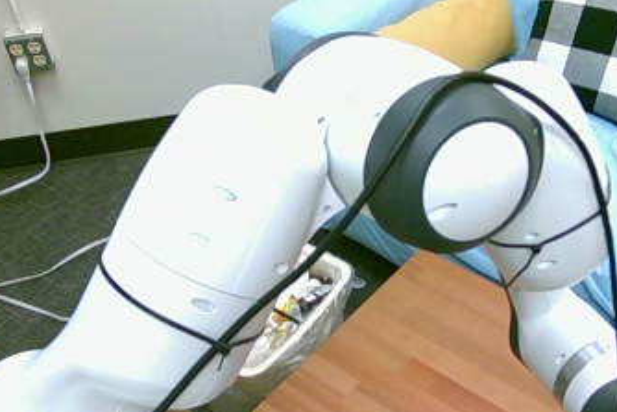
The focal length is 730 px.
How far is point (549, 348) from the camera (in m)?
0.745
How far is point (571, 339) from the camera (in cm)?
73.4
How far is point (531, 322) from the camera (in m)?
0.750
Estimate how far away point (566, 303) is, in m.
0.761
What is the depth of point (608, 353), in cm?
70.6
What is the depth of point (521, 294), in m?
0.709
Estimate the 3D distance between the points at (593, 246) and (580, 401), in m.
0.234
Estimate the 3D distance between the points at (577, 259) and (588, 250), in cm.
1.1
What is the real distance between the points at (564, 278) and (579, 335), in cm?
20.5
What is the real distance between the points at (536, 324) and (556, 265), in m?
0.225
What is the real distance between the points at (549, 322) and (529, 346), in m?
0.033
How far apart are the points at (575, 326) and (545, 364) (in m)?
0.049
